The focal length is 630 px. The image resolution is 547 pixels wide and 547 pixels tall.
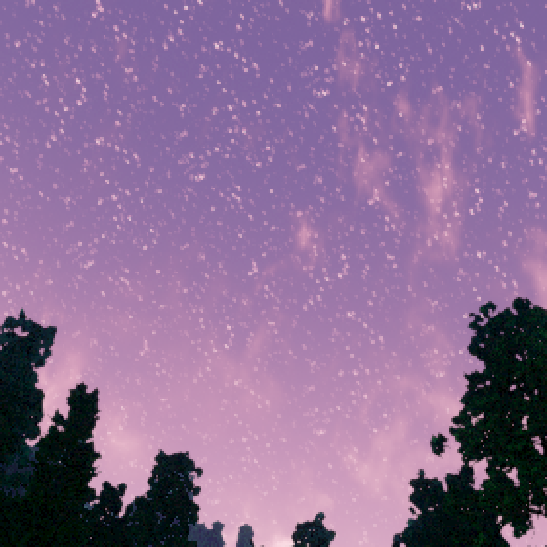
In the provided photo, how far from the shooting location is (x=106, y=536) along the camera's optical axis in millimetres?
58297

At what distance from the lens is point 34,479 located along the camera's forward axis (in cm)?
5823

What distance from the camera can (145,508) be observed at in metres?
63.0

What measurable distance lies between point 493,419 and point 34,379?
51128 mm

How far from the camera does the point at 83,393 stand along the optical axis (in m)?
63.7

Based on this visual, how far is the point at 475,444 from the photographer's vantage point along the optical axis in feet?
204

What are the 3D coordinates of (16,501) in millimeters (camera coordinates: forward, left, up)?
(53883, 23767, -21075)

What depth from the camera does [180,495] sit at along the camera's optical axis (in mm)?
62772

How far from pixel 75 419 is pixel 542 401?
46276 mm

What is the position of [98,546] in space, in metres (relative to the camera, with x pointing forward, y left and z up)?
(56.36, 16.80, -26.19)

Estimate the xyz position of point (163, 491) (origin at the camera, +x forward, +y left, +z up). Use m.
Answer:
(64.29, 11.94, -23.47)

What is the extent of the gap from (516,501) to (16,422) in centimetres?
4931

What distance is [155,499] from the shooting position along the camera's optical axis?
63.9 meters

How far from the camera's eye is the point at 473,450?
201ft

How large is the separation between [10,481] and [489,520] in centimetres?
5030

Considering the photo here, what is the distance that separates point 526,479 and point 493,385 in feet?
40.3

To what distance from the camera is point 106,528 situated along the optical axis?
58780 mm
